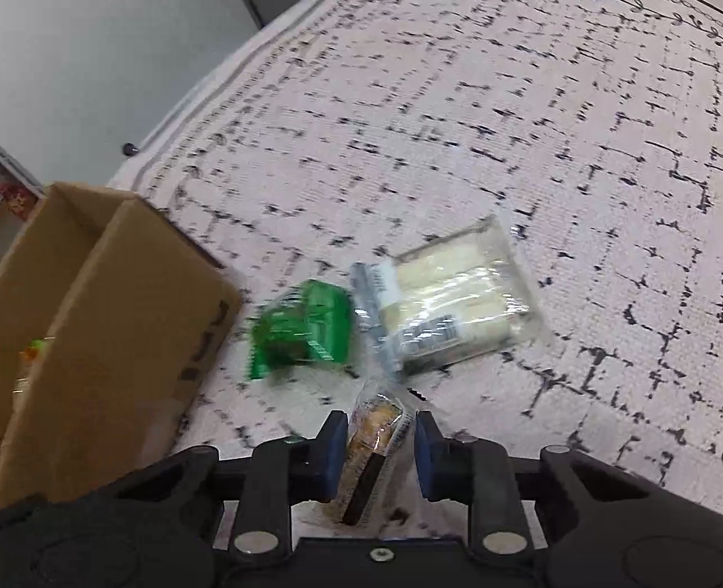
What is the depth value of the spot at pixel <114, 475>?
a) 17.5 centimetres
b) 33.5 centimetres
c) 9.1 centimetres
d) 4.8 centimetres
a
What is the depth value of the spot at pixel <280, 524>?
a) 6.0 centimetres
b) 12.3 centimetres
a
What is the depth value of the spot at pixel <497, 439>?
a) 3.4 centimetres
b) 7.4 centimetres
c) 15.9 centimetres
c
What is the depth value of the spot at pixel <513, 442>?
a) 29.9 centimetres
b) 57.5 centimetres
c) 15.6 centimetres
c
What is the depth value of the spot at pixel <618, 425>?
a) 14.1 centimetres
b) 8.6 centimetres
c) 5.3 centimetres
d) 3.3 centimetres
a
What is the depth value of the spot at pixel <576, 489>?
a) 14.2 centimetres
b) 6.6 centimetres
b
